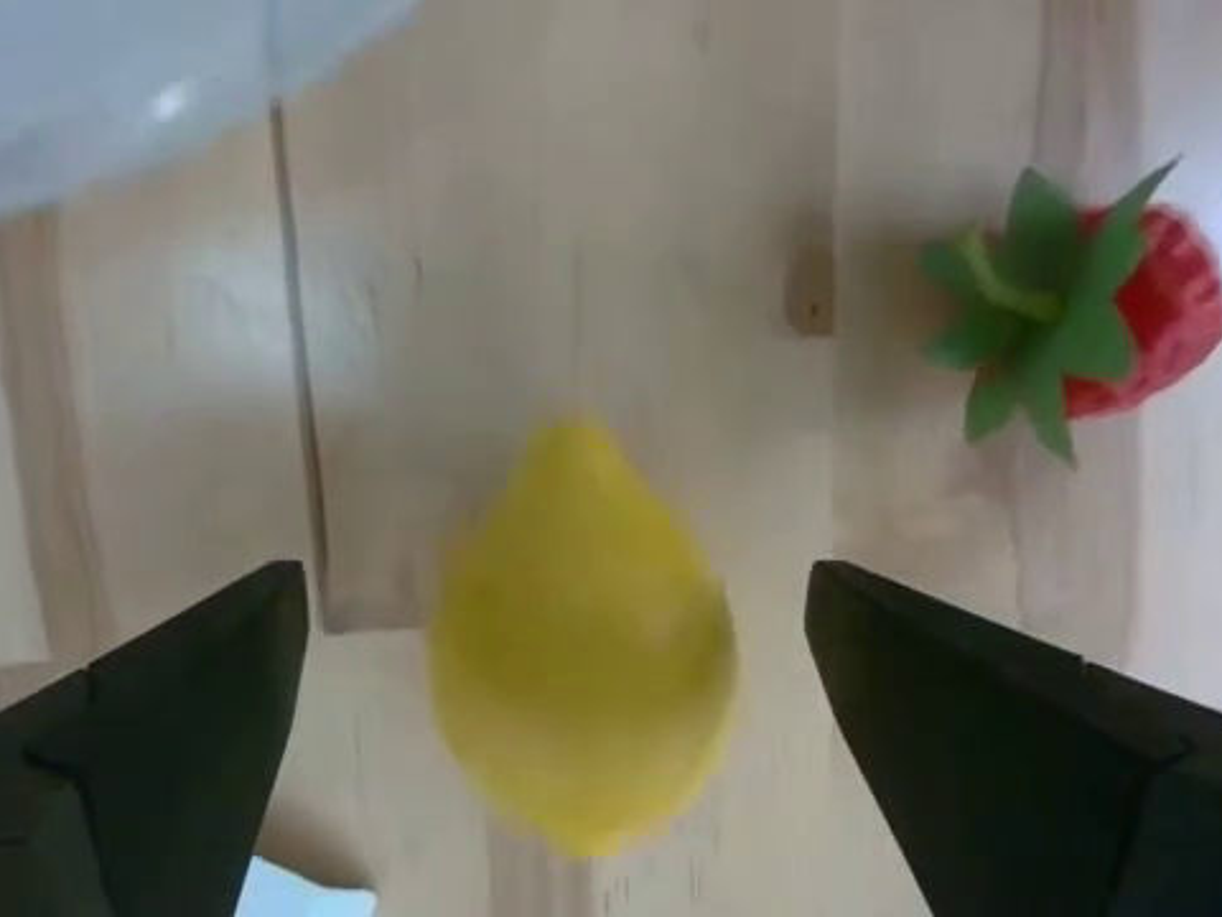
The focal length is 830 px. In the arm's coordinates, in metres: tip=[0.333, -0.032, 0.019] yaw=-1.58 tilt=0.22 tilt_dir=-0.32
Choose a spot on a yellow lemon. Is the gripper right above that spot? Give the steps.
Yellow lemon: pixel (586, 645)
Spot straight below the gripper: (585, 596)
Gap right in the image ≈ -0.001 m
Gap up in the image ≈ -0.005 m
Image right, in the arm's axes = (cos(yaw), sin(yaw)) = (cos(-1.58), sin(-1.58)) = (-0.009, -1.000)
Image up, in the arm's axes = (-sin(yaw), cos(yaw)) = (1.000, -0.009)
Move = gap right × image right + gap up × image up = -0.001 × (-0.009, -1.000) + (-0.005) × (1.000, -0.009) = (-0.005, 0.001) m
Target = tip + move = (0.333, -0.032) + (-0.005, 0.001) = (0.328, -0.031) m
Length of the move = √((-0.005)² + 0.001²) = 0.005 m
Lined up (within 0.02 m)? 0.005 < 0.02, so yes
